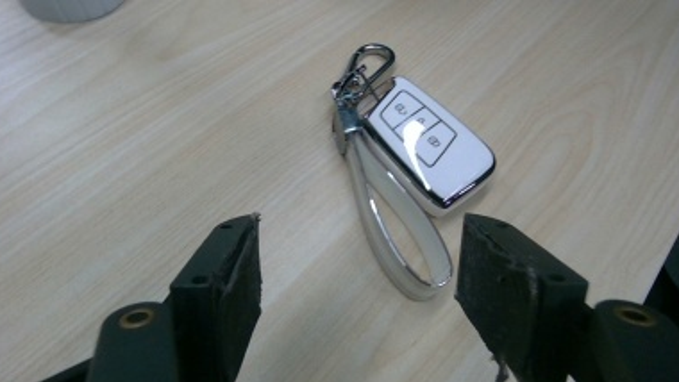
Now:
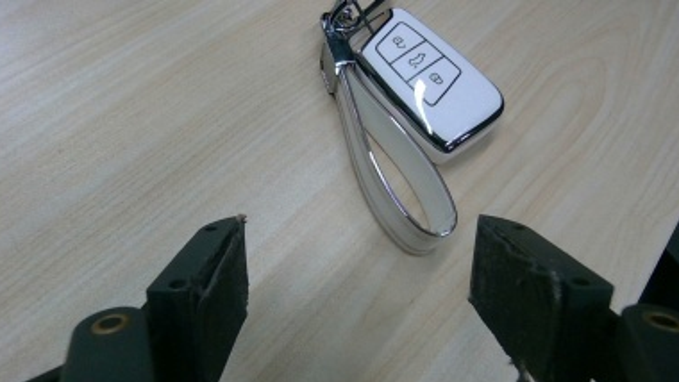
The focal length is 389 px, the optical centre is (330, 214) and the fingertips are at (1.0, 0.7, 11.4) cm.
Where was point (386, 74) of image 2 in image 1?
[390, 138]
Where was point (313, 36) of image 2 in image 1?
[326, 101]
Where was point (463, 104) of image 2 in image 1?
[458, 164]
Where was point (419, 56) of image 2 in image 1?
[418, 121]
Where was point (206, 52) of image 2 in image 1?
[232, 119]
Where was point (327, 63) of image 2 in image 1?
[338, 128]
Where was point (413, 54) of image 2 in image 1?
[413, 119]
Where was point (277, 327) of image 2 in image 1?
[296, 367]
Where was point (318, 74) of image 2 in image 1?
[330, 136]
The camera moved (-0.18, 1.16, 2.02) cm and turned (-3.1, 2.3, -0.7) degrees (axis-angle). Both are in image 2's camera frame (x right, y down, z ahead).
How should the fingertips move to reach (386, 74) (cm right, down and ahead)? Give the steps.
Match in image 1: (390, 138)
Lens distortion: small
Without the rotation = (390, 138) rotated by (3.1, -2.3, 0.7) degrees = (376, 117)
Parallax in y = 117 − 74 = 43 px
Pixels from centre = 117 − 214 = -97 px
Depth = (focal length × move down − pixels from centre × move ahead) ÷ parallax = (389 × 1.16 − (-97) × 2.02) ÷ 43 = (451.24 − (-195.94)) ÷ 43 = 647.18 ÷ 43 = 15.1 cm
Right of the camera = (x − centre x) × depth ÷ focal length = (386 − 330) × 15.1 ÷ 389 = 2.2 cm
Down from the camera = (y − centre y) × depth ÷ focal length = (74 − 214) × 15.1 ÷ 389 = -5.4 cm
From the fingertips = (right, down, depth) − fingertips = (2.2, -5.4, 15.1) − (1.0, 0.7, 11.4) = (1.2, -6.1, 3.7) cm
Would closing now pinch that exact spot? no
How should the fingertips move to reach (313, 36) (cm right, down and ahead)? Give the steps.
Match in image 1: (326, 101)
Lens distortion: small
Without the rotation = (326, 101) rotated by (3.1, -2.3, 0.7) degrees = (312, 78)
Parallax in y = 78 − 36 = 42 px
Pixels from centre = 78 − 214 = -136 px
Depth = (focal length × move down − pixels from centre × move ahead) ÷ parallax = (389 × 1.16 − (-136) × 2.02) ÷ 42 = (451.24 − (-274.72)) ÷ 42 = 725.96 ÷ 42 = 17.3 cm
Right of the camera = (x − centre x) × depth ÷ focal length = (313 − 330) × 17.3 ÷ 389 = -0.8 cm
Down from the camera = (y − centre y) × depth ÷ focal length = (36 − 214) × 17.3 ÷ 389 = -7.9 cm
From the fingertips = (right, down, depth) − fingertips = (-0.8, -7.9, 17.3) − (1.0, 0.7, 11.4) = (-1.8, -8.6, 5.9) cm
Would closing now pinch that exact spot? no
